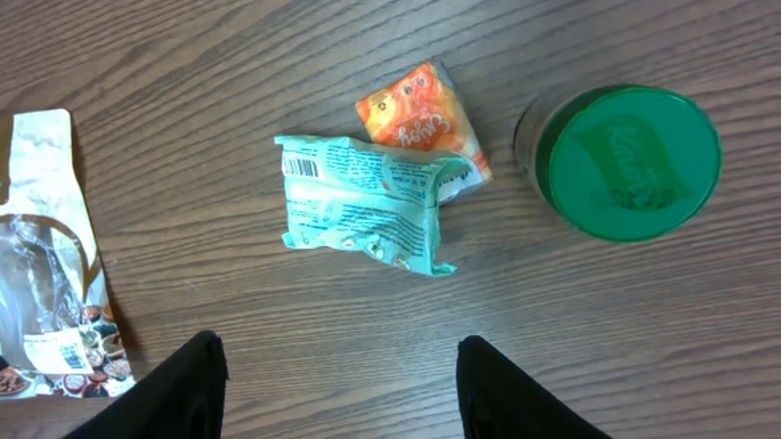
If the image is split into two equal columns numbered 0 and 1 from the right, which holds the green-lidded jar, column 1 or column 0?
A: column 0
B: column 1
A: column 0
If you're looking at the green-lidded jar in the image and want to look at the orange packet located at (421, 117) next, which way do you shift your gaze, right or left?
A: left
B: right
A: left
